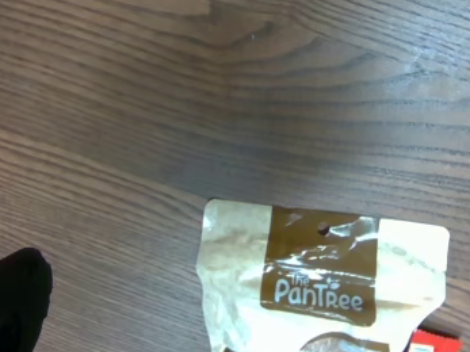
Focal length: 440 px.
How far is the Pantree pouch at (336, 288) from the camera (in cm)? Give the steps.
Physical span ≈ 15.4 cm
Endpoints: (201, 279), (443, 296)
Span in the image = sqrt((443 - 201)^2 + (296 - 279)^2) = 243 px
Depth = focal length * physical span / span in the image = 440 * 15.4 / 243 = 27.9 cm
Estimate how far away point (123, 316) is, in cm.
31.4
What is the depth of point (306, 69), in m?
0.269
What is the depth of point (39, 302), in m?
0.093
